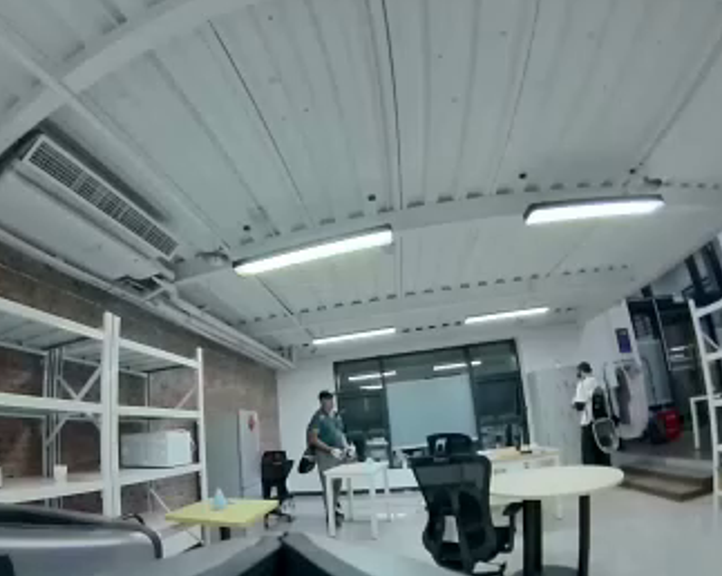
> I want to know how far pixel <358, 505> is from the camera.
4.36 m
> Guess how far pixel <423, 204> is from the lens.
2.87 m
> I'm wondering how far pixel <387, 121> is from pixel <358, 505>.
4.79 m
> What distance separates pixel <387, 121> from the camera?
2.02 m
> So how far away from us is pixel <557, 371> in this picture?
5.37 m
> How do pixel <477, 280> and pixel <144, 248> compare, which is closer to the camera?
Pixel <144, 248>
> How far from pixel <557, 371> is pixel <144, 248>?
6.07 m
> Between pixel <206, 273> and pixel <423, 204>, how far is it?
1.95 m
